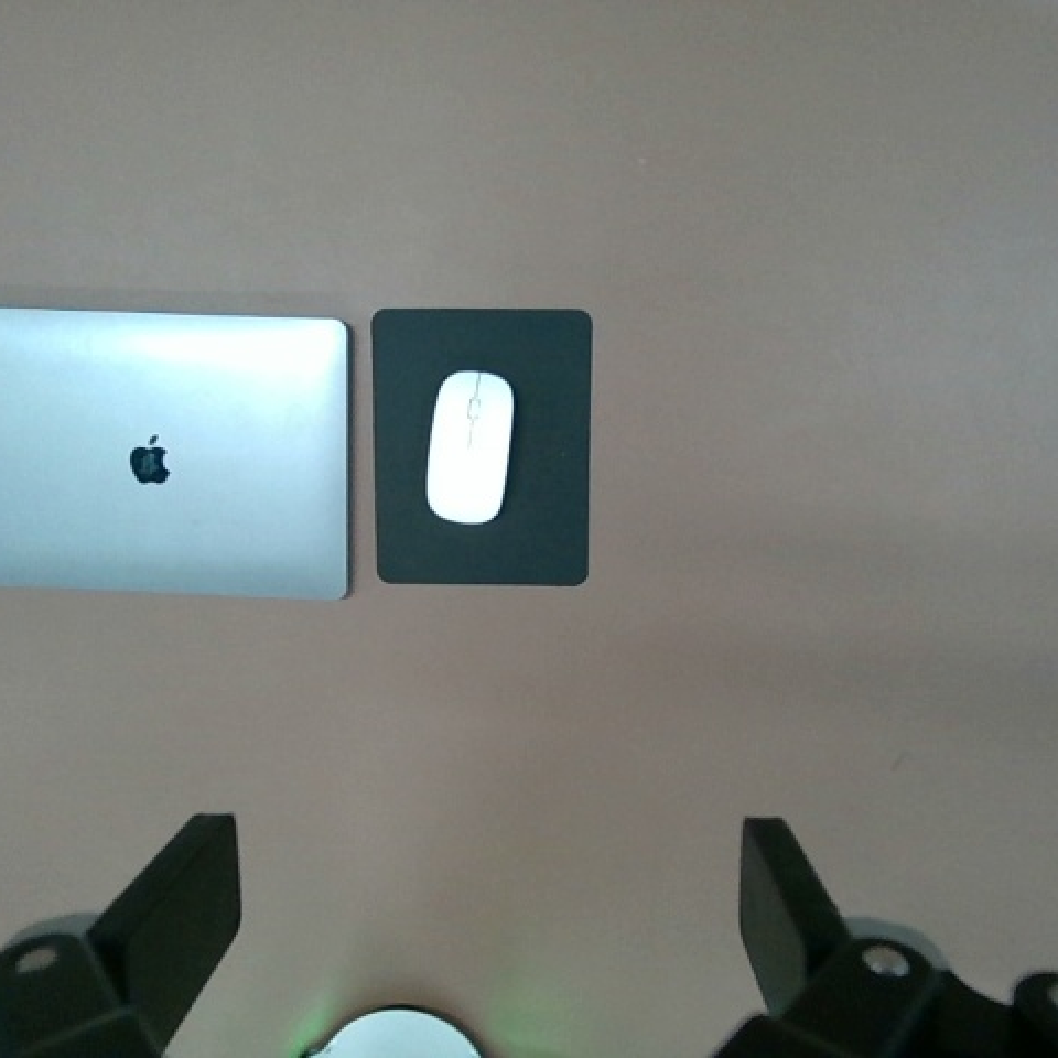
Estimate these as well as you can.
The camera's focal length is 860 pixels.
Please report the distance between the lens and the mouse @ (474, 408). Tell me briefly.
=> The estimated depth of the mouse @ (474, 408) from the camera is 62.9 centimetres.
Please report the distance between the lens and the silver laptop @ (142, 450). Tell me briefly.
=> The estimated depth of the silver laptop @ (142, 450) from the camera is 64.4 centimetres.
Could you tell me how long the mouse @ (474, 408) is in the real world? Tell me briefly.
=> The physical length of the mouse @ (474, 408) comes to roughly 11.5 centimetres.
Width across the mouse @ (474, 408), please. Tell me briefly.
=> The mouse @ (474, 408) is roughly 5.7 centimetres across.
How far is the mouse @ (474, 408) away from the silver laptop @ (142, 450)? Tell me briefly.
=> distance from the mouse @ (474, 408) to the silver laptop @ (142, 450) is roughly 25.5 centimetres
